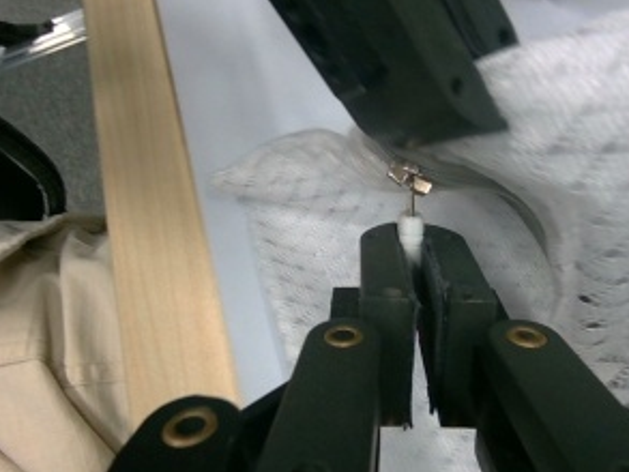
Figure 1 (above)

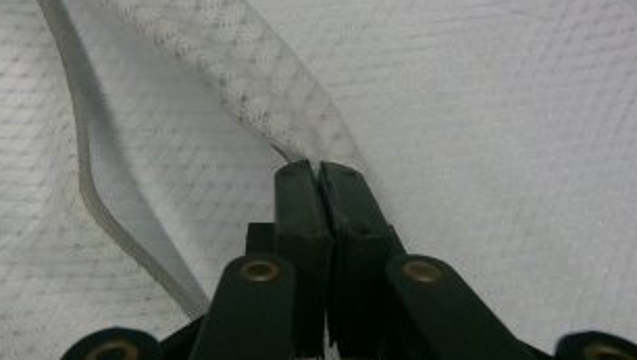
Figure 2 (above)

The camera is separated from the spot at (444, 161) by 17.9 centimeters.
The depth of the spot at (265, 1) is 18.2 centimeters.
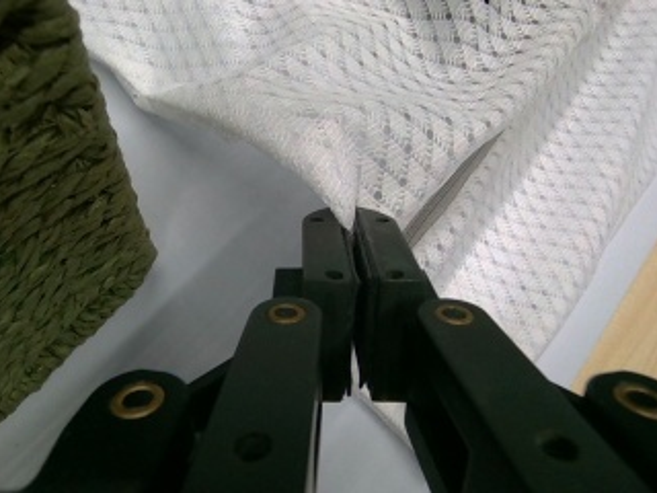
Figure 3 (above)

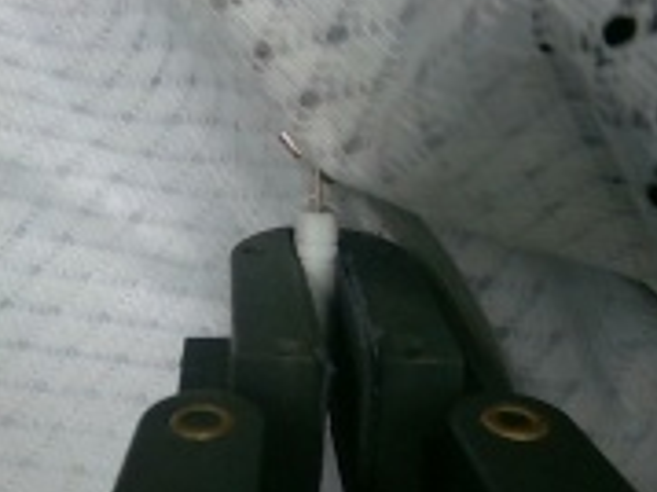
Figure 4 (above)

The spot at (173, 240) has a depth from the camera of 12.0 centimeters.
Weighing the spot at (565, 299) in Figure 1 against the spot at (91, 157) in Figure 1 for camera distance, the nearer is the spot at (565, 299) in Figure 1.
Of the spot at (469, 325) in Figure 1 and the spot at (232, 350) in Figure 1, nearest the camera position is the spot at (469, 325) in Figure 1.
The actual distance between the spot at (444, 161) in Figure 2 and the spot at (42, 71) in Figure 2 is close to 15.3 centimeters.
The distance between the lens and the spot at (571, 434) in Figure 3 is 5.1 centimeters.
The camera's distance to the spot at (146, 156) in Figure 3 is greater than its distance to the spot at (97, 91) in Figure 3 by 8.6 centimeters.
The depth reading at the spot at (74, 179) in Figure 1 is 109.1 centimeters.
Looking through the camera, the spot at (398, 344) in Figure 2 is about 7.0 centimeters away.
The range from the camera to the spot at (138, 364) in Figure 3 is 13.1 centimeters.
